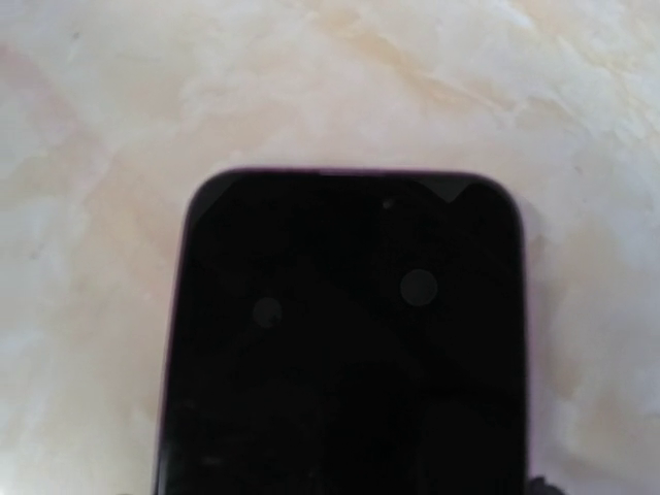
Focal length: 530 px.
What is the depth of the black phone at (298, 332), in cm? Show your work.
Actual size ≈ 6.9 cm
Edges: (171, 332), (524, 332)
Apparent size = 524 - 171 = 353 px
Depth = focal length * actual size / apparent size = 530 * 6.9 / 353 = 10.4 cm
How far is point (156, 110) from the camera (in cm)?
13.3
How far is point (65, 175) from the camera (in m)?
0.126
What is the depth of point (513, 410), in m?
0.092
